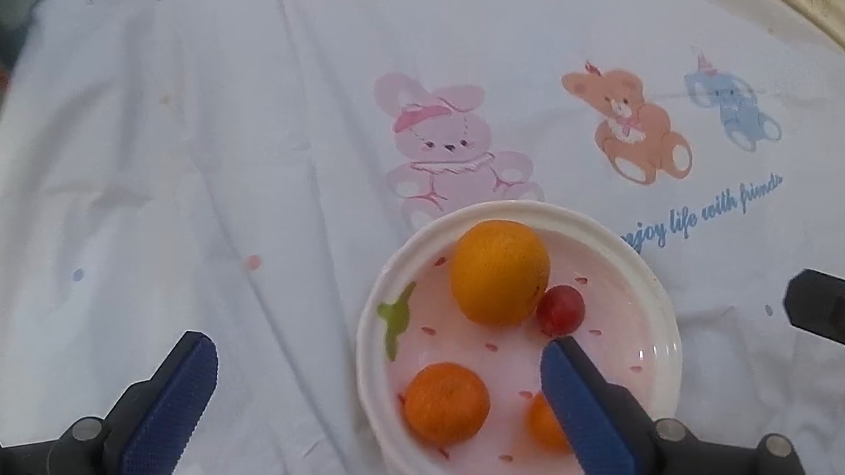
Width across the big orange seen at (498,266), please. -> 2.2 inches
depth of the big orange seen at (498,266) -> 8.9 inches
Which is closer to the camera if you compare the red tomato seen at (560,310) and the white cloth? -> The red tomato
